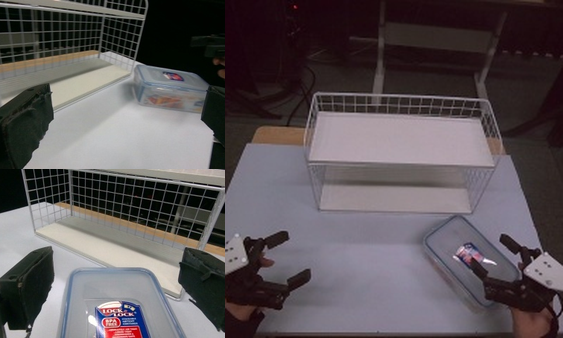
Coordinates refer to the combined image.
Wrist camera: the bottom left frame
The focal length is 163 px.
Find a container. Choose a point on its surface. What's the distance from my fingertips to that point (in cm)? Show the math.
Where the fingertips would meet: pixel (113, 258), depth ≈ 11.2 cm
Container: pixel (121, 304), depth ≈ 18.6 cm
Ahead = object depth - fingertip depth = 18.6 - 11.2 = 7.4 cm
Right of the fingertips ≈ 1.6 cm
Down from the fingertips ≈ 5.8 cm
Total distance = √(ahead² + right² + down²) = √(7.4² + 1.6² + 5.8²) = 9.5 cm
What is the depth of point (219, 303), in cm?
6.5
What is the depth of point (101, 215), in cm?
59.7
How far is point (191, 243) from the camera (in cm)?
44.7
